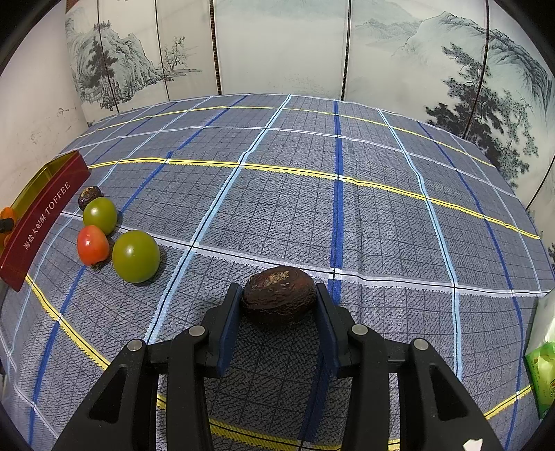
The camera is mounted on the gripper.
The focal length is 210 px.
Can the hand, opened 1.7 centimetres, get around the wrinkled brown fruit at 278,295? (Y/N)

N

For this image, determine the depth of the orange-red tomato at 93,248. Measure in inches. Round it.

5 inches

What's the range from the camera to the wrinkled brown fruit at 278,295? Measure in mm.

100 millimetres

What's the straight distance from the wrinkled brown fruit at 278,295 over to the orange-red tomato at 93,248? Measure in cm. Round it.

15 centimetres

